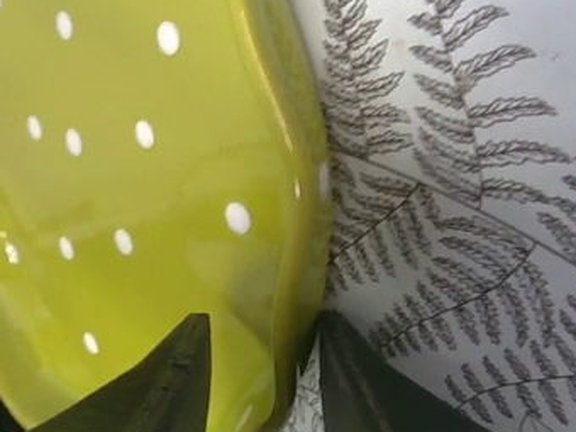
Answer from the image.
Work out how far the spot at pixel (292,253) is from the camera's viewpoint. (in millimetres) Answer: approx. 127 millimetres
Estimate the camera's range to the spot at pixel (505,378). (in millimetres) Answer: approx. 126 millimetres
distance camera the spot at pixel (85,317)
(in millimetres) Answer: approx. 214 millimetres
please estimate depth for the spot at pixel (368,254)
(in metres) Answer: approx. 0.140 metres
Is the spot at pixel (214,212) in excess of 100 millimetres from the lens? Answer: yes
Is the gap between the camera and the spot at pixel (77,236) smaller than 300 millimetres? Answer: yes
